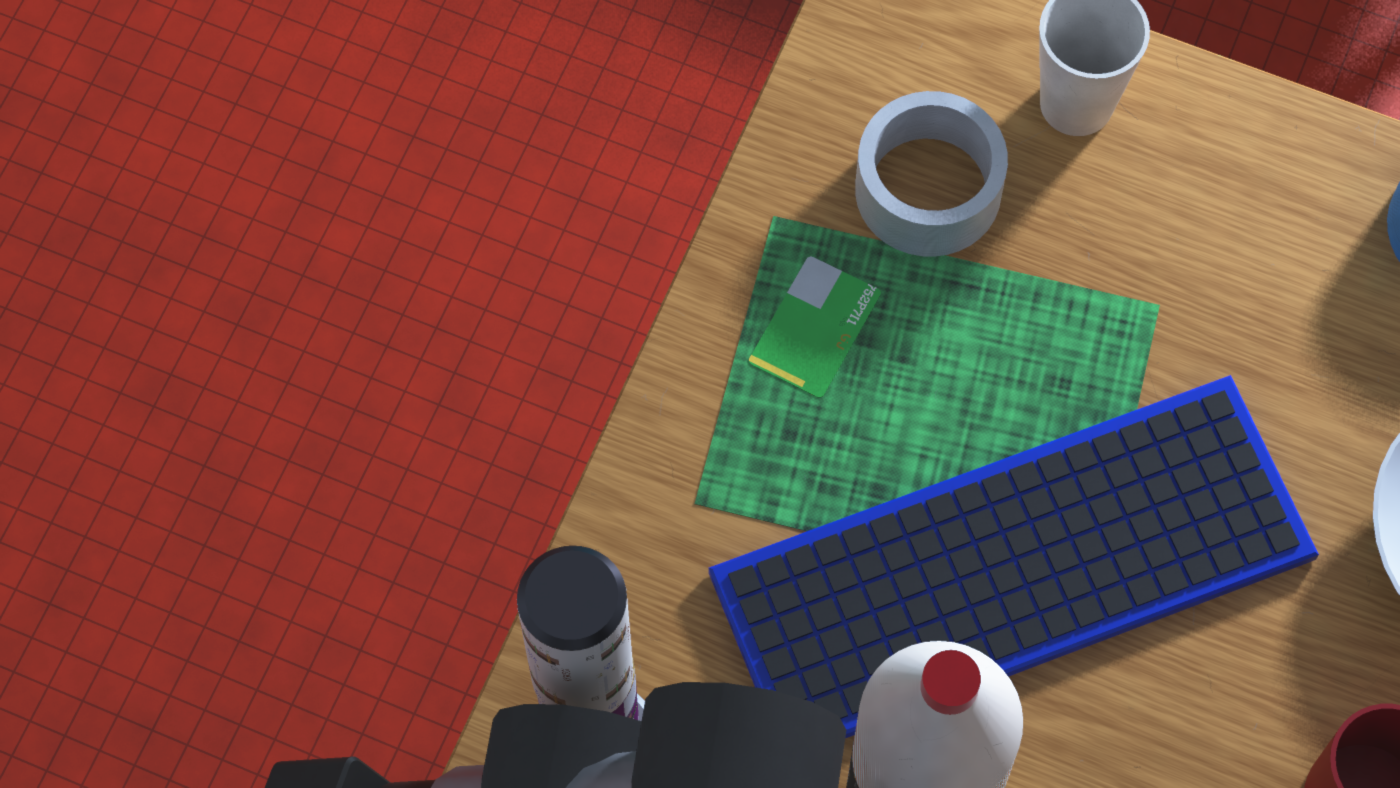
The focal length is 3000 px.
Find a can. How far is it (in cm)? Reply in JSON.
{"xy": [576, 629], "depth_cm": 143.4}
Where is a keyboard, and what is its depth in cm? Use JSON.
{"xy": [1023, 552], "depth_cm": 186.5}
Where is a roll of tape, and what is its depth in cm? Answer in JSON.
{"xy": [945, 126], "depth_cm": 197.1}
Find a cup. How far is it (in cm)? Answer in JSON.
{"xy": [1091, 50], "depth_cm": 198.2}
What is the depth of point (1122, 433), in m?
1.895
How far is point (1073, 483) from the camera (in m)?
1.882
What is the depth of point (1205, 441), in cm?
189.3
